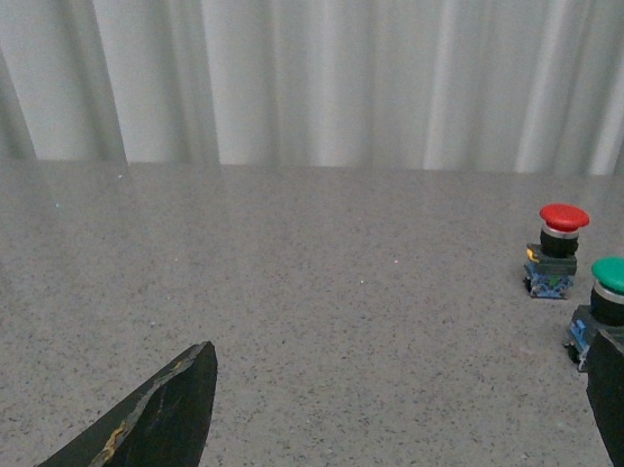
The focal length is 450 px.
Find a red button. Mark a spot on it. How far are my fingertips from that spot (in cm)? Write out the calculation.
Where the fingertips would meet: pixel (392, 352), depth ≈ 10.2 cm
Red button: pixel (567, 218), depth ≈ 34.9 cm
Forward = object depth − fingertip depth = 34.9 − 10.2 = 24.7 cm
Right of the fingertips ≈ 15.9 cm
Down from the fingertips ≈ -5.2 cm
Distance = √(forward² + right² + down²) = √(24.7² + 15.9² + (-5.2)²) = 29.8 cm
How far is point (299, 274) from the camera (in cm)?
41.4
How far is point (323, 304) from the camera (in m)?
0.373
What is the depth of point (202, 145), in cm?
71.4
